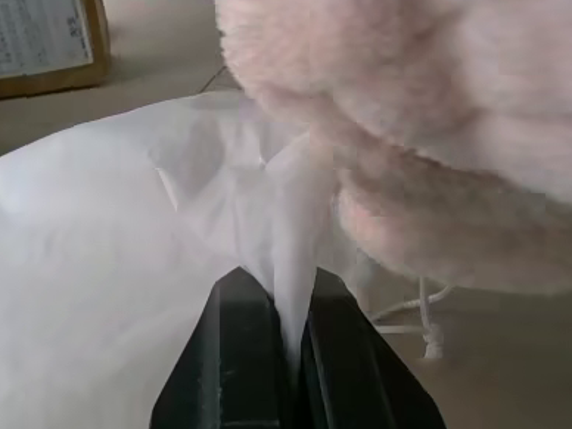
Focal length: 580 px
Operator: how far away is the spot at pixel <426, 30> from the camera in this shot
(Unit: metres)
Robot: 0.075 m
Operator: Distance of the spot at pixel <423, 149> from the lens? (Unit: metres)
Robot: 0.084 m
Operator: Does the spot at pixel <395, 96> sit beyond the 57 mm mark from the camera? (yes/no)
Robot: Yes
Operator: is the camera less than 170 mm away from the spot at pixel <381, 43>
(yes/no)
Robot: Yes
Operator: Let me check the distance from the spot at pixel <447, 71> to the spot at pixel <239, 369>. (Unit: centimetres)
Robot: 4.5 cm
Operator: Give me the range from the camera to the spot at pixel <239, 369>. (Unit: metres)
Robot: 0.065 m
